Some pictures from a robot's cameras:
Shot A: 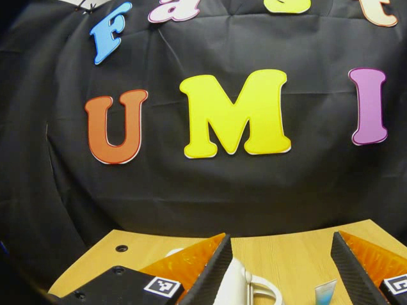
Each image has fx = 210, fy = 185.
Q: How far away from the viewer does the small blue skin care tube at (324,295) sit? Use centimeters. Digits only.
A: 25.9
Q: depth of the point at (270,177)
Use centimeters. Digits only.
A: 59.0
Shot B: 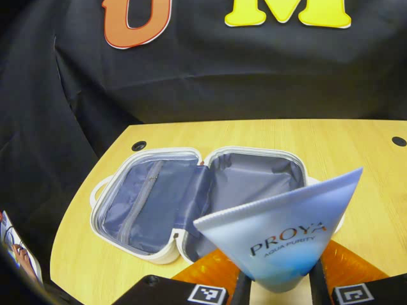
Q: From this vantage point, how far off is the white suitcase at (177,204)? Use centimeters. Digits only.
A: 38.5
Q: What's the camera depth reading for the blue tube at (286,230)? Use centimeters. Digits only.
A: 6.7
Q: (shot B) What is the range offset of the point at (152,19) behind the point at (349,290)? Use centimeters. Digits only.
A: 46.3
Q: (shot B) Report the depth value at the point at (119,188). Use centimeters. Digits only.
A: 45.4
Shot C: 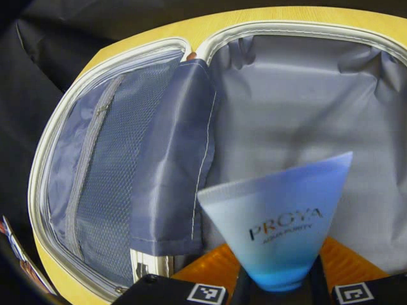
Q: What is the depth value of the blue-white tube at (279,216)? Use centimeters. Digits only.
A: 6.5
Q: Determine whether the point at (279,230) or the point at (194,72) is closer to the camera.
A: point at (279,230)
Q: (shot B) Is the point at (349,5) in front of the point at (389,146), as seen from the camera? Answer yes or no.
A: yes
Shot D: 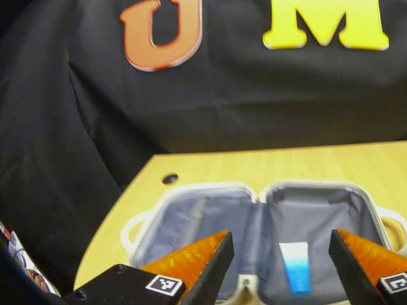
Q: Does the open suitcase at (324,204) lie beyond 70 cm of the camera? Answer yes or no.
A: no
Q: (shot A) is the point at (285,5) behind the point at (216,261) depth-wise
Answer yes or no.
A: yes
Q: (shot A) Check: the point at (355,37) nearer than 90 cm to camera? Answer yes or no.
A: yes
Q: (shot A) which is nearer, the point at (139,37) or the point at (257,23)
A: point at (257,23)
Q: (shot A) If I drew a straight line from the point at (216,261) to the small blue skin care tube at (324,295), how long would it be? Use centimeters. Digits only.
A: 34.9
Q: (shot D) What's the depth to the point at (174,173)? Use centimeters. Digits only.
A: 64.3
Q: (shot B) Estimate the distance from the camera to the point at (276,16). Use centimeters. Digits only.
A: 40.8
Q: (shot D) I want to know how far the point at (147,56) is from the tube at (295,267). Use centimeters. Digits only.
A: 70.5
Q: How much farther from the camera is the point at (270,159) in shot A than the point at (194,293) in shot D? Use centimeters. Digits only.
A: 50.8
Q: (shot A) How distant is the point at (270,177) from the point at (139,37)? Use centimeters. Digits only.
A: 75.9
